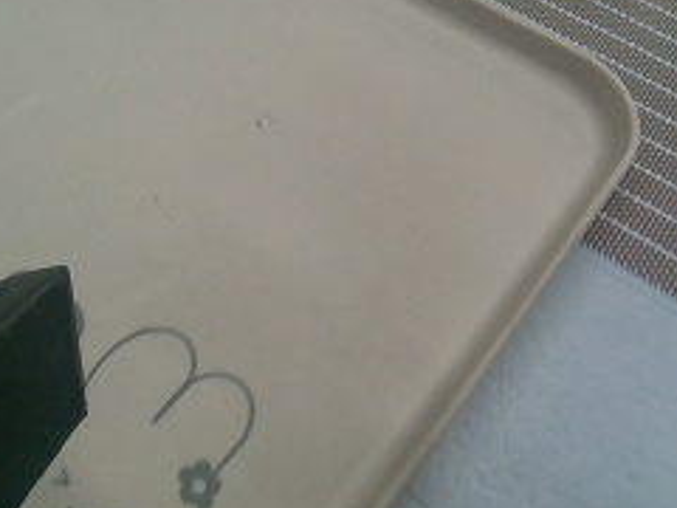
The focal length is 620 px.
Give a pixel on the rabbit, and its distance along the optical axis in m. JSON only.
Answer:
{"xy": [153, 475], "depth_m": 0.162}

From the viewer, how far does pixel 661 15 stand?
244mm

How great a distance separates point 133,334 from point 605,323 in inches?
5.54

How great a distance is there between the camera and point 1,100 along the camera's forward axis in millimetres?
219

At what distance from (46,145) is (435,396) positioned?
15.5 centimetres

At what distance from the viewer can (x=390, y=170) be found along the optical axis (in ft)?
0.68

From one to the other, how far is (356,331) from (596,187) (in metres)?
0.09

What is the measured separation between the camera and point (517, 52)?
0.741 feet

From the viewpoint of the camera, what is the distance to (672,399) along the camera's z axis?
0.578ft

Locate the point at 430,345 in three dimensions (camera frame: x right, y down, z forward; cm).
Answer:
(2.7, 2.7, 17.9)

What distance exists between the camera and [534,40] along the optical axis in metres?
0.22

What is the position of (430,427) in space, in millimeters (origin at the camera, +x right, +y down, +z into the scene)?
(24, 46, 163)

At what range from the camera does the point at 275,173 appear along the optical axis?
0.20m

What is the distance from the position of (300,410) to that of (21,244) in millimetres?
104

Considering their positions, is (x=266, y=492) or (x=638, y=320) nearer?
(x=266, y=492)

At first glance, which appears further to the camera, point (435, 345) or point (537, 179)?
point (537, 179)

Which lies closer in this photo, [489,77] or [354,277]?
[354,277]

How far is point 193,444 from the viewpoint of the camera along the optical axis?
0.17 m
